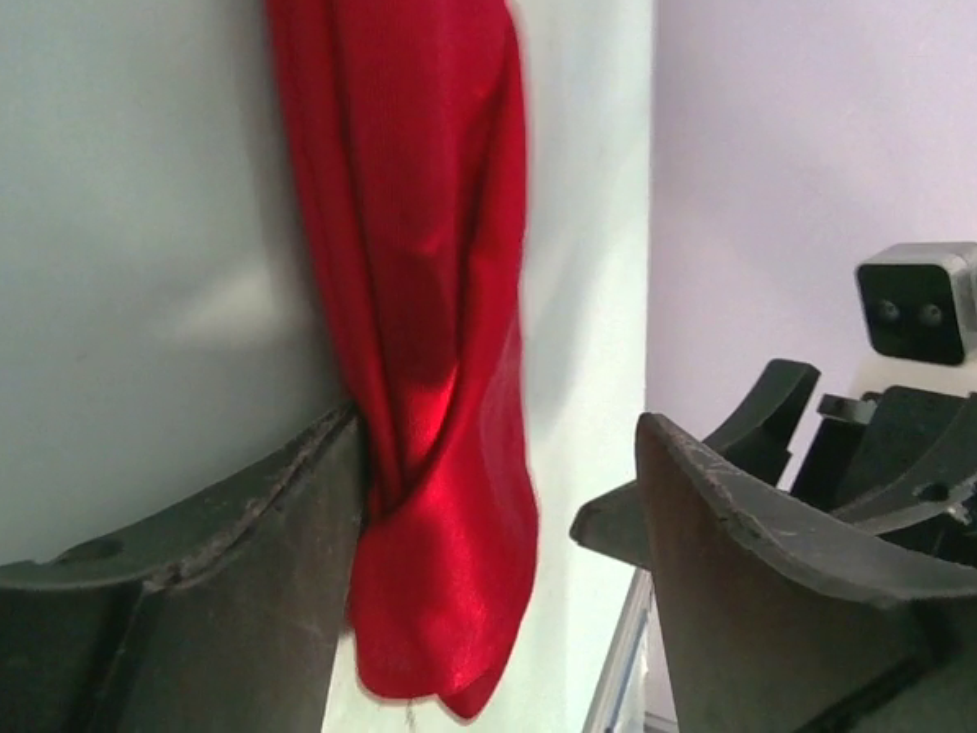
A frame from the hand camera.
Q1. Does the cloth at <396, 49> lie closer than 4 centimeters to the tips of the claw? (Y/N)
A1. N

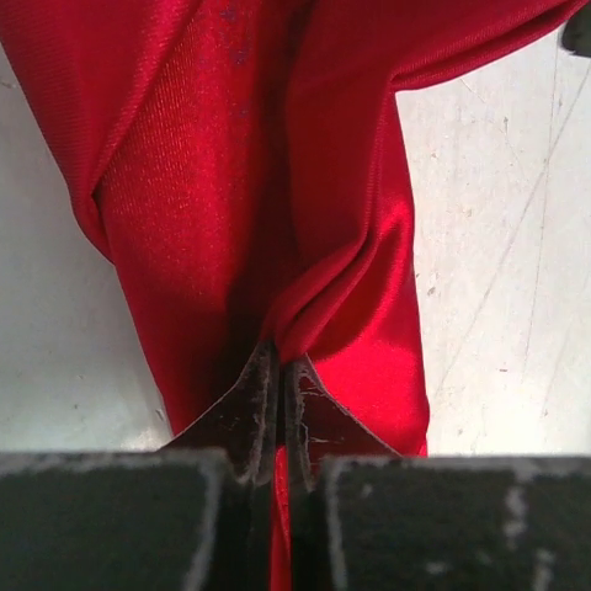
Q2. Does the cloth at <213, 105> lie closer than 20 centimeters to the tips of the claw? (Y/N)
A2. Y

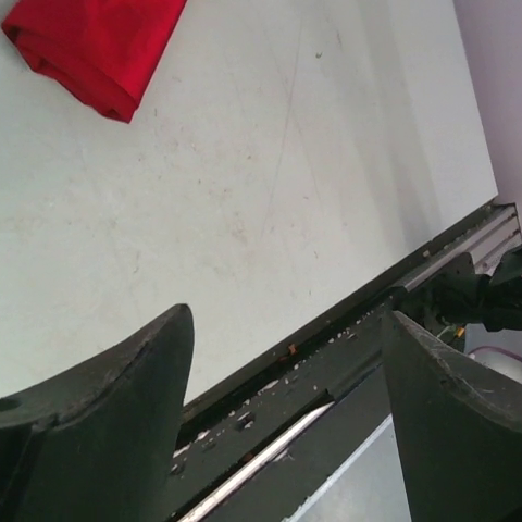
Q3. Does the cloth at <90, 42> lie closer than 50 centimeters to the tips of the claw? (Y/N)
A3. Y

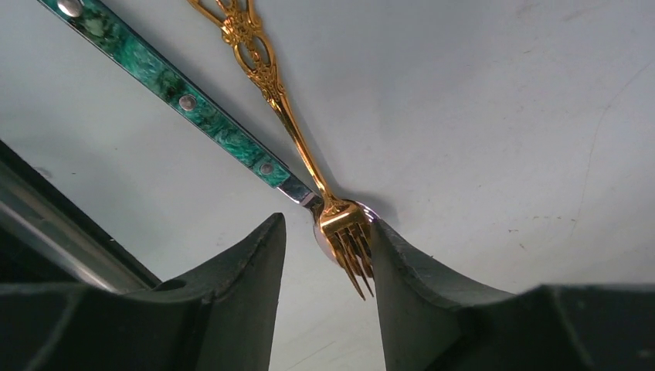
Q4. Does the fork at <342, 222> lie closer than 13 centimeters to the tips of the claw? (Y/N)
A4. Y

